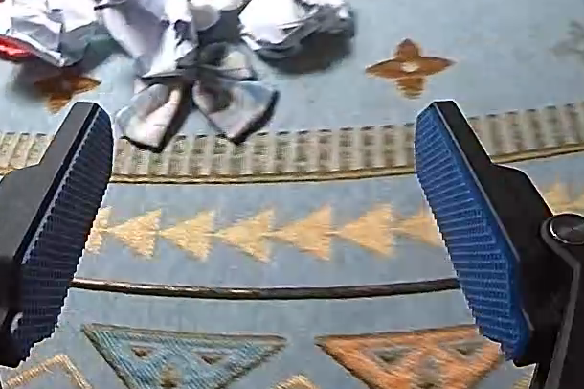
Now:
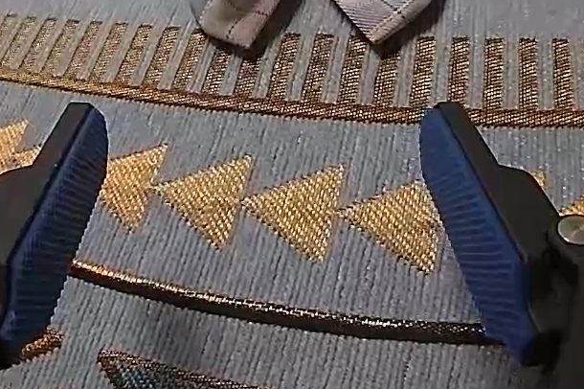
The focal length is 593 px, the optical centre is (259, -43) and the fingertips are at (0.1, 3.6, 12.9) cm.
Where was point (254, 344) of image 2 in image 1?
[171, 309]
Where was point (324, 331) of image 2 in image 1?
[209, 298]
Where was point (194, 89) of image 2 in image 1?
[125, 172]
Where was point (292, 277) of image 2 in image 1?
[189, 271]
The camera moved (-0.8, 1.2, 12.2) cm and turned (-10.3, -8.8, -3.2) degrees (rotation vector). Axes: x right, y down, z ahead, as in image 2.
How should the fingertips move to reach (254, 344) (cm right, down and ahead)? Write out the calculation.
In image 1: (171, 309)
Lens distortion: large, but it mostly cancels out here
Without the rotation = (171, 309) rotated by (10.3, 8.8, 3.2) degrees = (251, 172)
Disparity in y = 172 - 344 = -172 px
Pixels from centre = 172 - (-43) = 215 px
Depth = (focal length × move down - pixels from centre × move ahead) / disparity = (593 × 1.2 - 215 × 12.2) / (-172) = (711.6 - 2623) / (-172) = -1911.4 / (-172) = 11.1 cm
Right of the camera ≈ -0.1 cm
Down from the camera ≈ 8.6 cm
From the fingertips = (right, down, depth) - fingertips = (-0.1, 8.6, 11.1) - (0.1, 3.6, 12.9) = (-0.2, 5.0, -1.8) cm
Is that point where the fingertips would close? no
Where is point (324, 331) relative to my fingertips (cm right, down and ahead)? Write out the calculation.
In image 1: (209, 298)
Lens distortion: large, but it mostly cancels out here
Without the rotation = (209, 298) rotated by (10.3, 8.8, 3.2) degrees = (286, 167)
Disparity in y = 167 - 331 = -164 px
Pixels from centre = 167 - (-43) = 210 px
Depth = (focal length × move down - pixels from centre × move ahead) / disparity = (593 × 1.2 - 210 × 12.2) / (-164) = (711.6 - 2562) / (-164) = -1850.4 / (-164) = 11.3 cm
Right of the camera ≈ 1.4 cm
Down from the camera ≈ 8.4 cm
From the fingertips = (right, down, depth) - fingertips = (1.4, 8.4, 11.3) - (0.1, 3.6, 12.9) = (1.3, 4.8, -1.6) cm
Is that point where the fingertips would close? no
